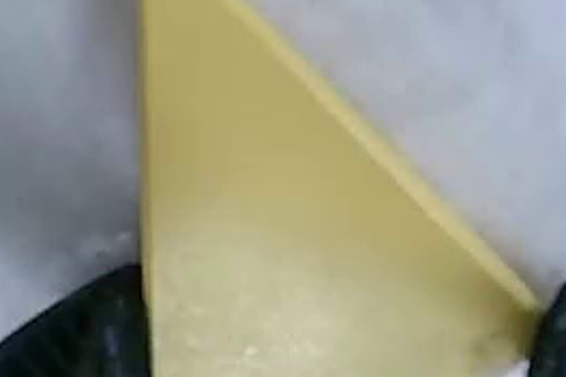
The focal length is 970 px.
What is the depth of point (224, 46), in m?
0.11
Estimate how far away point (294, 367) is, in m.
0.13
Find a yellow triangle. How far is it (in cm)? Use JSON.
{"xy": [331, 311], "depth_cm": 12.5}
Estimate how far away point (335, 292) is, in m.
0.12
